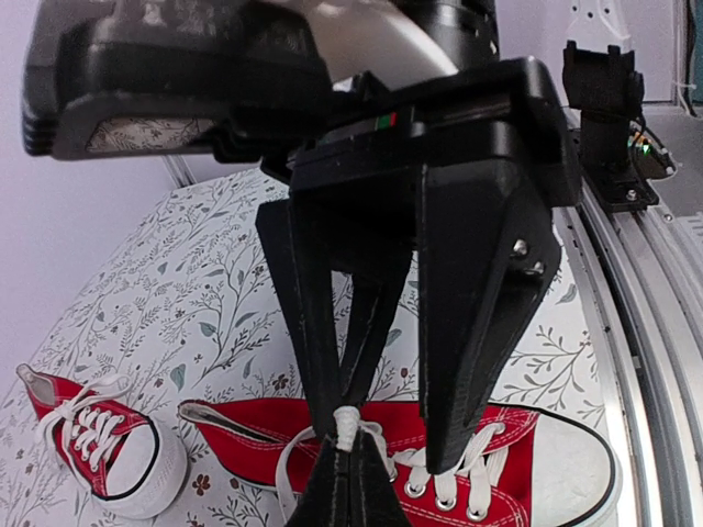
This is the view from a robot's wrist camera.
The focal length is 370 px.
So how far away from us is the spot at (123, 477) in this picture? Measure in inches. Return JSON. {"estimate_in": 8}
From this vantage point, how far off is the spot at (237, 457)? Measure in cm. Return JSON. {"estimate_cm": 19}
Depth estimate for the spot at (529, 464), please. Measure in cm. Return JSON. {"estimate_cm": 15}
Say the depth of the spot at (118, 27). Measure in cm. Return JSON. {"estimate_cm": 3}
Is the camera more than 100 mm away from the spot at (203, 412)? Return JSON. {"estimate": true}
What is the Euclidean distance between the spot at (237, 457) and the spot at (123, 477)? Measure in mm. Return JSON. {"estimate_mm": 99}
